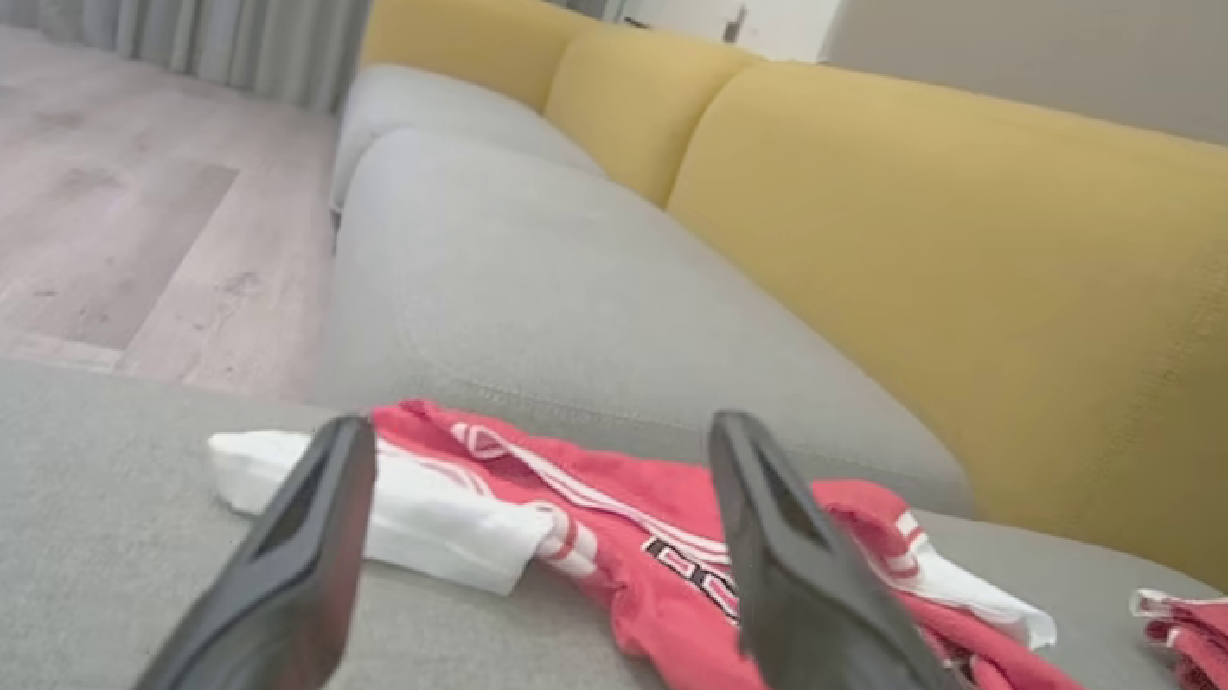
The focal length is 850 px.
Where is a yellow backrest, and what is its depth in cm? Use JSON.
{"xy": [1109, 289], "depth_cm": 74.2}
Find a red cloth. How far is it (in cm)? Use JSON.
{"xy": [678, 592], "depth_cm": 30.9}
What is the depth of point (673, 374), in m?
0.70
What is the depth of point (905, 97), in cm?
113.9
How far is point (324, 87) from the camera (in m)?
3.43
